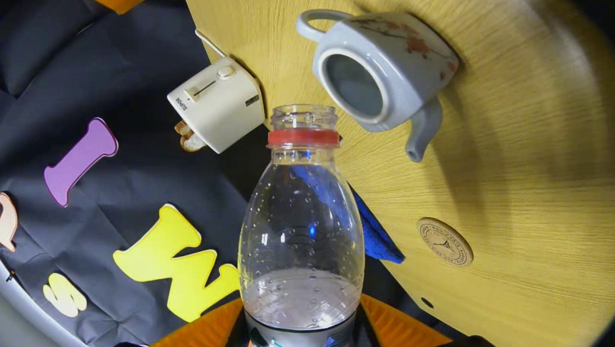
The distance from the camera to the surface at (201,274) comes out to 54.7 cm.
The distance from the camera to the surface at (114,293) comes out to 50.2 cm.
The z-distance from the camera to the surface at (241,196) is 57.7 cm.
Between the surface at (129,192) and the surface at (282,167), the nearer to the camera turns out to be the surface at (282,167).
